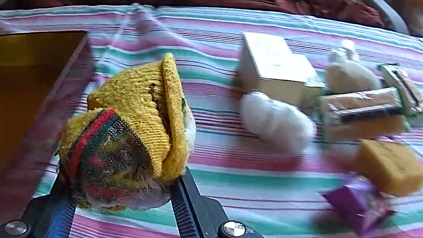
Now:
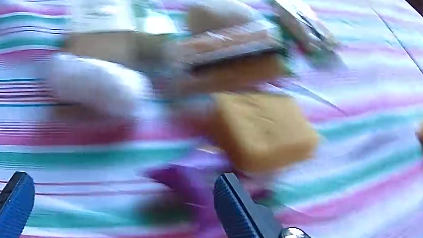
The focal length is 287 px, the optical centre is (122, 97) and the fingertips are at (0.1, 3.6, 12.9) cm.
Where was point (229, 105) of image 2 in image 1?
[373, 147]
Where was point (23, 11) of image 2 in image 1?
[185, 47]
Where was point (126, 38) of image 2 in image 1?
[300, 88]
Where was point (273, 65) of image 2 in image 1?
[394, 121]
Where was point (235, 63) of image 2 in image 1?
[370, 117]
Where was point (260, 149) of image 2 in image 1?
[399, 178]
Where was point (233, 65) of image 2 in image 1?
[368, 119]
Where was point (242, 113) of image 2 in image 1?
[383, 153]
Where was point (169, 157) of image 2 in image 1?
[330, 184]
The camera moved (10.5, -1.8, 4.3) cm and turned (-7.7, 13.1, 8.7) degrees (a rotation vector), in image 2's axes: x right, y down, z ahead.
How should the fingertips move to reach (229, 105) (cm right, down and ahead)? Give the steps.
Same point in image 1: (373, 147)
Lens distortion: too large to triangulate
Depth ≈ 17.1 cm
Right of the camera ≈ 6.7 cm
Down from the camera ≈ 0.5 cm
From the fingertips = (right, down, depth) − fingertips = (6.7, 0.5, 17.1) − (0.1, 3.6, 12.9) = (6.6, -3.1, 4.2) cm
Between the fingers? no
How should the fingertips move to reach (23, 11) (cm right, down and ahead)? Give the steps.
Same point in image 1: (185, 47)
Lens distortion: too large to triangulate
Depth ≈ 31.9 cm
Right of the camera ≈ -11.9 cm
Down from the camera ≈ -10.3 cm
From the fingertips = (right, down, depth) − fingertips = (-11.9, -10.3, 31.9) − (0.1, 3.6, 12.9) = (-12.0, -13.9, 19.0) cm
Between the fingers? no
